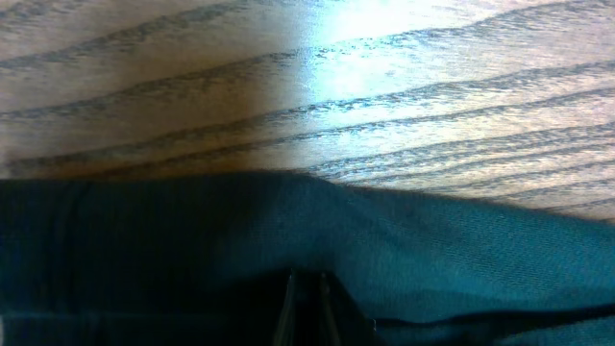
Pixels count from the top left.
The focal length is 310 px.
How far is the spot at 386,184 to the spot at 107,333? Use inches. 3.8 in.
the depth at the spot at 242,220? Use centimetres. 8.9 cm.
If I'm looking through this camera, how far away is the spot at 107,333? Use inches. 3.6 in.
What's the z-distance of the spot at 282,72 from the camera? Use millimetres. 83 mm.
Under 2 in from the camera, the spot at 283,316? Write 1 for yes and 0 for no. 0
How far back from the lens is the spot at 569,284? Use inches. 4.4 in.
